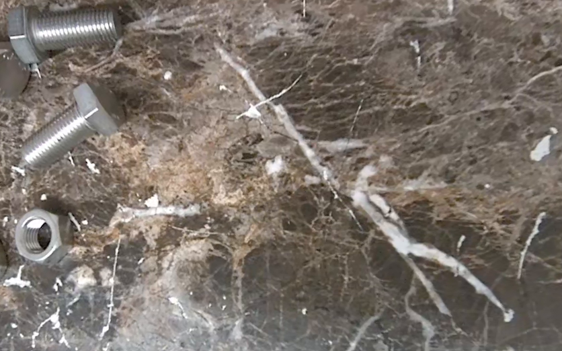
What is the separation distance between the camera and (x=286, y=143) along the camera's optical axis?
21.5 centimetres

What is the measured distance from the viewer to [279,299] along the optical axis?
0.204 meters

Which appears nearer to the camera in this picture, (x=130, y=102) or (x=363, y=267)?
(x=363, y=267)

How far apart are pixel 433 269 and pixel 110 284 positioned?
5.93 inches

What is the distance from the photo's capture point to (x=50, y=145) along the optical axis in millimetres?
212

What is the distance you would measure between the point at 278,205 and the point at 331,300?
0.047m

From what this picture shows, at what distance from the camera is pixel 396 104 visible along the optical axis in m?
0.213

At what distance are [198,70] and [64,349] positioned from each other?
0.144m

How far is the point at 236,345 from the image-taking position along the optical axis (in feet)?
0.667

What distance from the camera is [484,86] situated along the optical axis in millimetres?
210

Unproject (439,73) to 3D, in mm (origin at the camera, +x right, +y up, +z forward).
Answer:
(69, 41, 213)

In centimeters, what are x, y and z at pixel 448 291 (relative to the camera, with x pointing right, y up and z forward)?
(7.2, -4.8, 19.9)

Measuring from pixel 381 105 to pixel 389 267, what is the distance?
0.068m

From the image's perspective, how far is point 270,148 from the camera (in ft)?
0.706

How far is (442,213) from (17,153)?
0.210 metres

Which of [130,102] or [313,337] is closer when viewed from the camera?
[313,337]

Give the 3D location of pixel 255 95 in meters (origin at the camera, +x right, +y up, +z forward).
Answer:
(-0.013, 0.034, 0.220)

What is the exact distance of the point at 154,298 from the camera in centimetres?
21.0

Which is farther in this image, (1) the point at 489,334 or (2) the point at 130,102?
(2) the point at 130,102

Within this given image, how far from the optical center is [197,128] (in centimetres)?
22.0

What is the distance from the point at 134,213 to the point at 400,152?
12.7 cm
